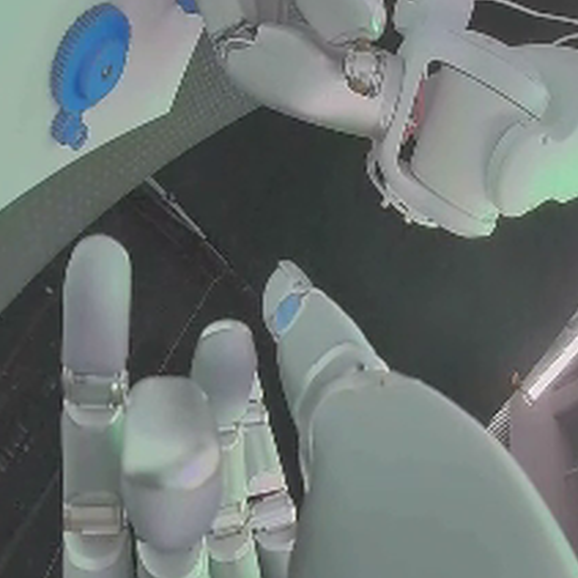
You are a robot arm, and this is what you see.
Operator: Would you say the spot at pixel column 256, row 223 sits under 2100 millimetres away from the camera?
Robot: yes
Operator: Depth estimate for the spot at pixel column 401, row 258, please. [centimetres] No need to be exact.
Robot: Seen from the camera, the spot at pixel column 401, row 258 lies at a depth of 105 centimetres.
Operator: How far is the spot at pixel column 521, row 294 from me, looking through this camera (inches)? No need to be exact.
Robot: The depth of the spot at pixel column 521, row 294 is 40 inches.
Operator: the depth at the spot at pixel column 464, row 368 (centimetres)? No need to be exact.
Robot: The distance from the camera to the spot at pixel column 464, row 368 is 111 centimetres.
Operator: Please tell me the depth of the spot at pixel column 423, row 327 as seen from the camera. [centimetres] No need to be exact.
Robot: Along the camera's viewing axis, the spot at pixel column 423, row 327 is 109 centimetres out.
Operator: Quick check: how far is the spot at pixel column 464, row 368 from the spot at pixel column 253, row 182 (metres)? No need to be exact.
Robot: The spot at pixel column 253, row 182 lies at a distance from the spot at pixel column 464, row 368 of about 0.80 metres.
